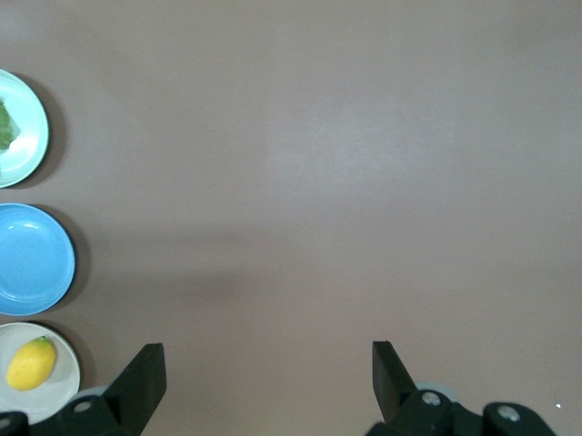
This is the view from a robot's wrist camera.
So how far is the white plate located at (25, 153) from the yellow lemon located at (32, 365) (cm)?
Approx. 36.0 centimeters.

